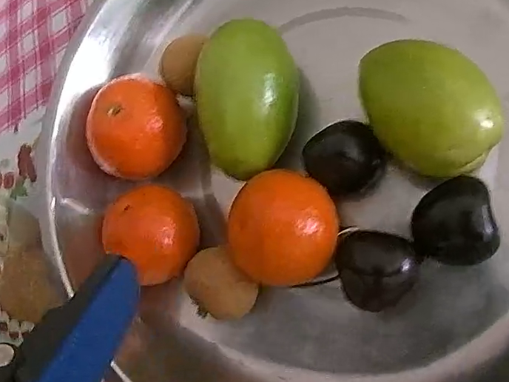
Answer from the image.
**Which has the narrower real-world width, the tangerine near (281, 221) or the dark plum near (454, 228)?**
the dark plum

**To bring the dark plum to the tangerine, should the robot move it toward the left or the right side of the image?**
left

